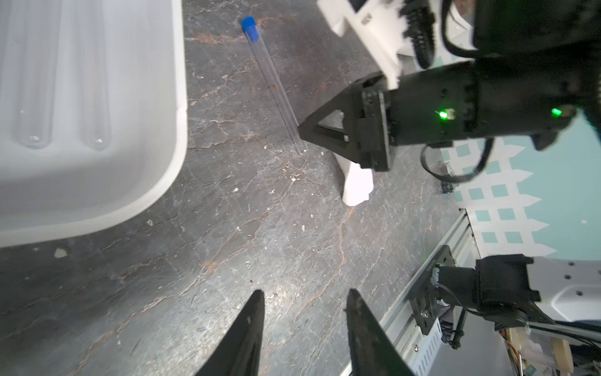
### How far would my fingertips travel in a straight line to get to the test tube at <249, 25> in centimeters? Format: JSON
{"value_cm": 28.0}

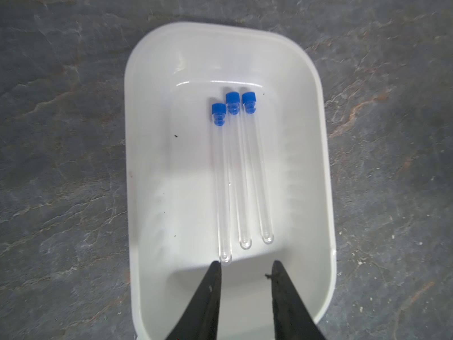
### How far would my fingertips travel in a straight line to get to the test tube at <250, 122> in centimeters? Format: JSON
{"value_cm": 15.7}

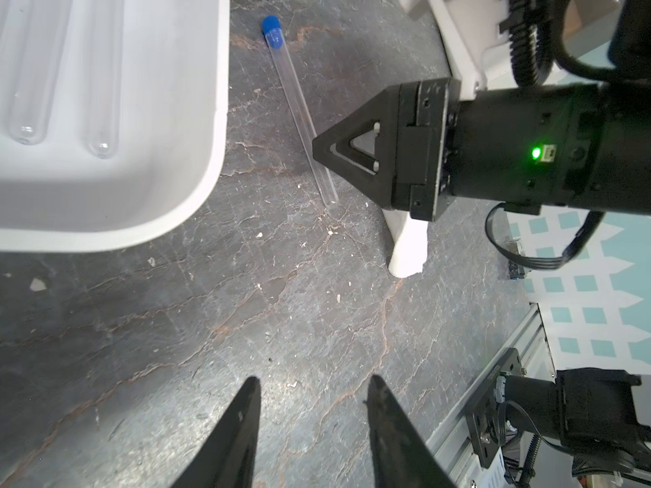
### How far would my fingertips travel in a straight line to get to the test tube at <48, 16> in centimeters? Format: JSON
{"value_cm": 21.3}

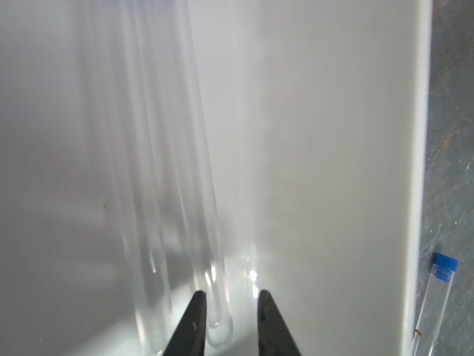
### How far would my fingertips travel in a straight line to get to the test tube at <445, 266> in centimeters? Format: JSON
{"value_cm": 22.6}

